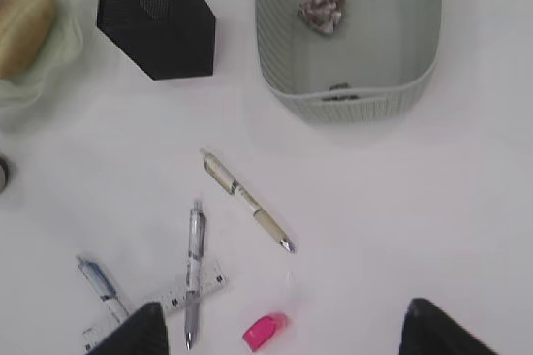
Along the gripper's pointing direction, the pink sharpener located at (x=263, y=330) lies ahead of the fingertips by 237 millimeters.
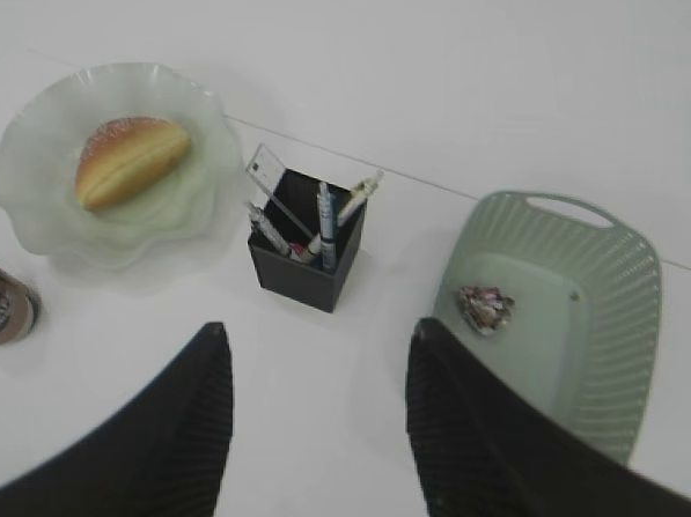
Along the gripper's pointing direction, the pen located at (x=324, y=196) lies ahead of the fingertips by 284 millimeters.
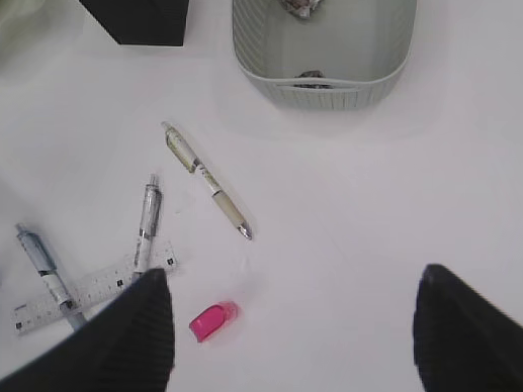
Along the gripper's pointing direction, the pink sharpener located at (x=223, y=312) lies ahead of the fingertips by 235 millimeters.
